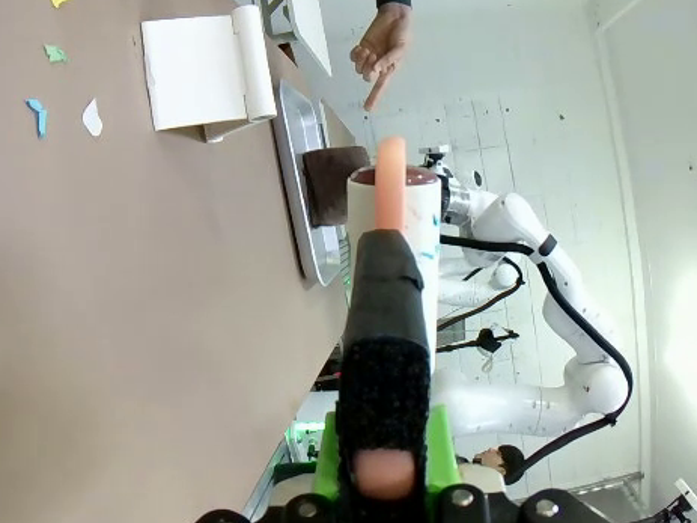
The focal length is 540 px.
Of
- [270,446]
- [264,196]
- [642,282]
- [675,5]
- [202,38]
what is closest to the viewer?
[202,38]

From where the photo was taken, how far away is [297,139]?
1.060m

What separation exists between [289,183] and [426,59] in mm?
3889

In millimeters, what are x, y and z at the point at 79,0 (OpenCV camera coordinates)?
(-196, -191, 331)

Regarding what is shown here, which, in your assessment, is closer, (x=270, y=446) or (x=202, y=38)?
(x=202, y=38)

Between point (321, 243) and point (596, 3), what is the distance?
4016 millimetres

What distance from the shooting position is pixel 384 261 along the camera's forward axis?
0.130 meters

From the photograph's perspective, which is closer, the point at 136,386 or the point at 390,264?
the point at 390,264

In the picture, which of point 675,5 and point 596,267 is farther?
point 596,267

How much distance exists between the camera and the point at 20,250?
0.257 meters

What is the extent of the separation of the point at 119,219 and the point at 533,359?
4.148 m

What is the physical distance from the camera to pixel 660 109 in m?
3.129

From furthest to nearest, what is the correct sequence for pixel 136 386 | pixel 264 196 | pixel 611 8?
1. pixel 611 8
2. pixel 264 196
3. pixel 136 386

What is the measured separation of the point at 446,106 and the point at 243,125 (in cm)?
409.5

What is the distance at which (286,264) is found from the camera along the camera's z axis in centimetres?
82.2

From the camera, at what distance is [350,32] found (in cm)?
451.6

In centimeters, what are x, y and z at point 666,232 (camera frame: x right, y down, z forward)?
(220.5, -23.5, 334.7)

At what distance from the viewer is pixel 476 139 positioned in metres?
4.321

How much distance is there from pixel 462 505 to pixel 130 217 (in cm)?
35.2

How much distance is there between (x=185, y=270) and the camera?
0.469m

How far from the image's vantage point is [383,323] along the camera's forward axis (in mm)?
104

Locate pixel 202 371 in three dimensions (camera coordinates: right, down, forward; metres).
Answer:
(-0.131, 0.096, 0.464)

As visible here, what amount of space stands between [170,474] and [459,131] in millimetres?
4297
